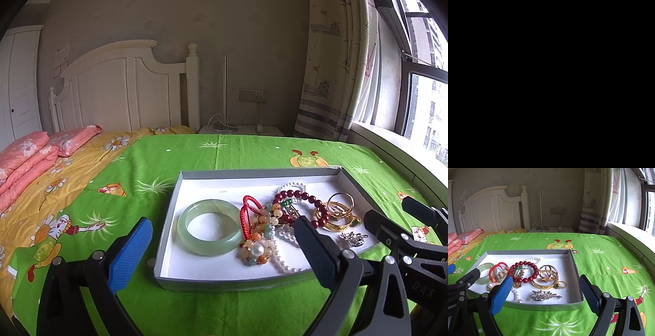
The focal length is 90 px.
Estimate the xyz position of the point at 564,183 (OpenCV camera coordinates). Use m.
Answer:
(0.163, -0.789, 0.854)

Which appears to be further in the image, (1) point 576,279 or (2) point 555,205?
(2) point 555,205

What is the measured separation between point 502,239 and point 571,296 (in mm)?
446

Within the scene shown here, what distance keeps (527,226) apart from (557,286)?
1.057m

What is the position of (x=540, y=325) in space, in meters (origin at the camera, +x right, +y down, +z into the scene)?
(-0.017, 0.123, 0.117)

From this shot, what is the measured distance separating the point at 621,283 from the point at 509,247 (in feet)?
1.366

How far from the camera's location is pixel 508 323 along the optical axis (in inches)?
4.47

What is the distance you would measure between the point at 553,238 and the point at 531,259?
194mm

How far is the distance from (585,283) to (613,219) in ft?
2.285

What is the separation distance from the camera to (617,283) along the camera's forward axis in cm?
18.0

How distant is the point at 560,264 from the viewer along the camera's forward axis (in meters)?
0.259

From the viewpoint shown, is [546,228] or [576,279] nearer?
[576,279]

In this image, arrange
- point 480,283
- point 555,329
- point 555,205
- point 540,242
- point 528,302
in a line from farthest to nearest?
point 555,205, point 540,242, point 480,283, point 528,302, point 555,329

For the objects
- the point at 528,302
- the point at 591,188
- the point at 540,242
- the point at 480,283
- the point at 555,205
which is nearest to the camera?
the point at 528,302

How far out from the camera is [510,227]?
3.744 ft

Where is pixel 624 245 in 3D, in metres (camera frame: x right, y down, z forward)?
(0.371, -0.034, 0.359)

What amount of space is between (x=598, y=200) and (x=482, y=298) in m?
0.892

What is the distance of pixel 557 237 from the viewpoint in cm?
43.6

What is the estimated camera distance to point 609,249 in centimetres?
33.1

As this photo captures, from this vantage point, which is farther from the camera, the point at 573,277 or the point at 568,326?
the point at 573,277

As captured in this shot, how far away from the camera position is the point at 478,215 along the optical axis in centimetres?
105.5

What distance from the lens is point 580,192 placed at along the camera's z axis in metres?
0.895

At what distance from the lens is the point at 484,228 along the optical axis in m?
1.167
